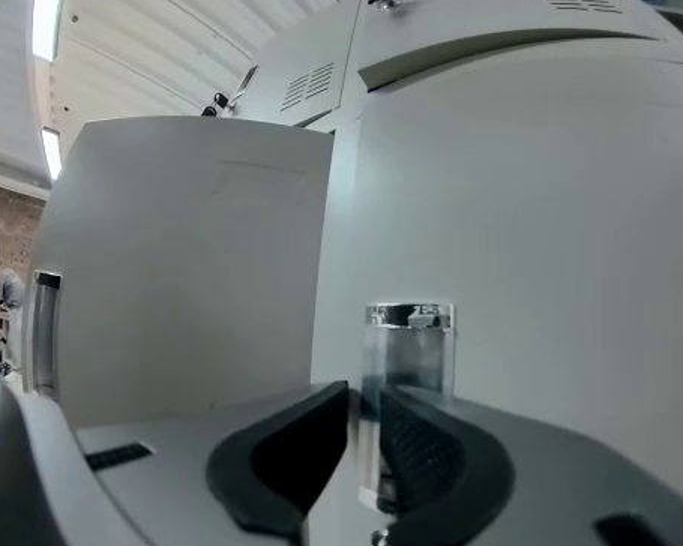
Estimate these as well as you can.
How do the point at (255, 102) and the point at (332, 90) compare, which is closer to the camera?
the point at (332, 90)

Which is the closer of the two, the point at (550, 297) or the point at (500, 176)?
the point at (550, 297)

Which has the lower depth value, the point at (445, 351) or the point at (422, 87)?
the point at (445, 351)

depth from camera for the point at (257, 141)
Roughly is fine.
approximately 17cm

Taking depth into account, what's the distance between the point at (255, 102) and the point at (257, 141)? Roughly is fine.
approximately 20cm

